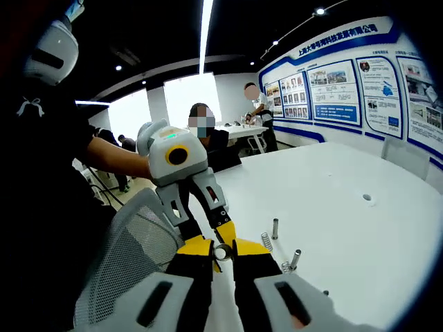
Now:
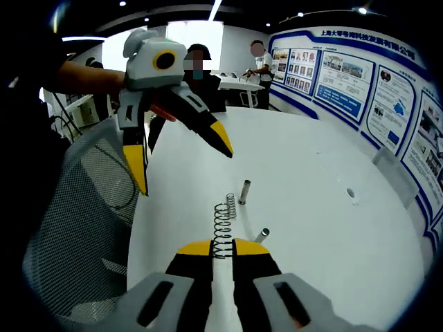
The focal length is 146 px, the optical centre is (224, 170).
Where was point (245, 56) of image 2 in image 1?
[241, 101]
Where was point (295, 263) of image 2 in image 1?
[330, 272]
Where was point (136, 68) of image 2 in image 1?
moved
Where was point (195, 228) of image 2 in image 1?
hidden
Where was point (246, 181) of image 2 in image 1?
[275, 220]
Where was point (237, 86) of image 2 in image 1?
[243, 134]
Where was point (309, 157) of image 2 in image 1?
[323, 182]
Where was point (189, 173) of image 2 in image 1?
hidden
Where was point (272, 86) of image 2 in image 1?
[274, 122]
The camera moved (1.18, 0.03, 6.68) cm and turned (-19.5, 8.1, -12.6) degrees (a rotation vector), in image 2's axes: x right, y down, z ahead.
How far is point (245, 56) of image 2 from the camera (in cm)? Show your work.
In image 1: (241, 101)
Lens distortion: too large to triangulate
Depth: about 351.8 cm
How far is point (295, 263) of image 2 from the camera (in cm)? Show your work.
In image 1: (330, 272)
Lens distortion: too large to triangulate
Depth: about 19.5 cm
